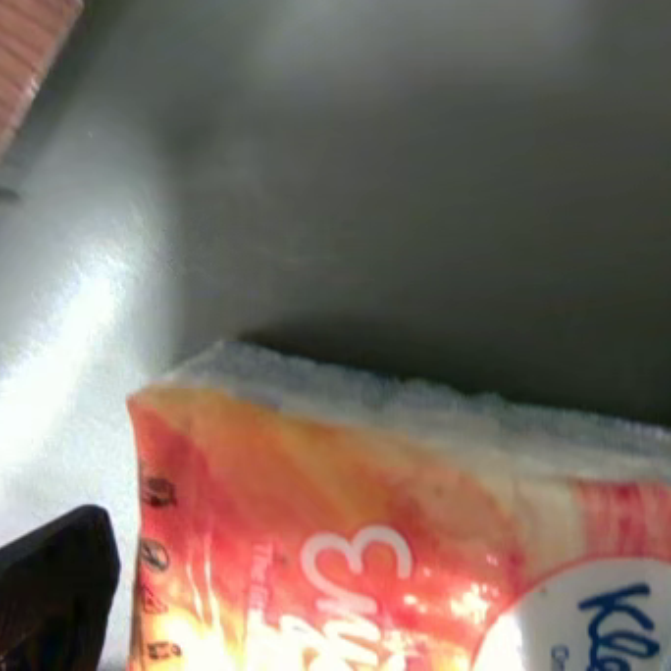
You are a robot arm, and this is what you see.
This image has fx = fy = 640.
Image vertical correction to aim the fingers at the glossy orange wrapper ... up
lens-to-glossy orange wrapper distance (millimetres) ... 73
